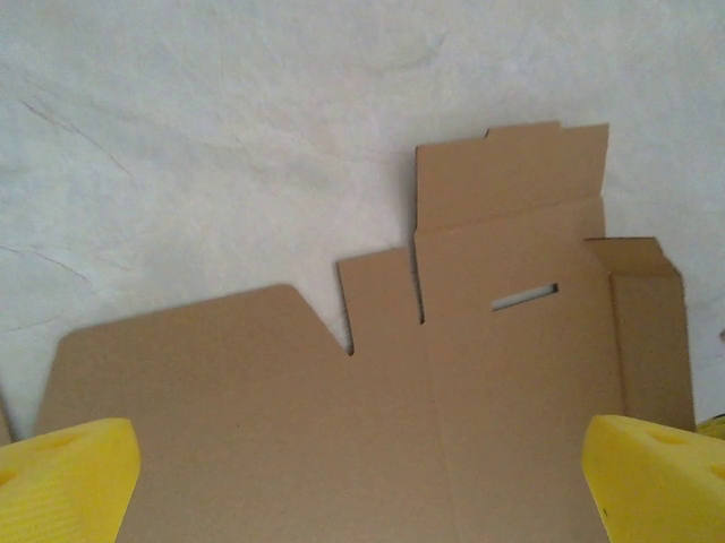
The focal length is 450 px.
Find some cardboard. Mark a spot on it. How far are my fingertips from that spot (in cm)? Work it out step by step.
Where the fingertips would meet: at (359, 441), depth ≈ 9.3 cm
Cardboard: at (438, 434), depth ≈ 28.2 cm
Forward = object depth - fingertip depth = 28.2 - 9.3 = 18.9 cm
Right of the fingertips ≈ 5.2 cm
Down from the fingertips ≈ 6.8 cm
Distance = √(forward² + right² + down²) = √(18.9² + 5.2² + 6.8²) = 20.7 cm
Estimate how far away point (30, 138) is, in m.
0.197
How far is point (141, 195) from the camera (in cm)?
21.5
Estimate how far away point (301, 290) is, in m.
0.246
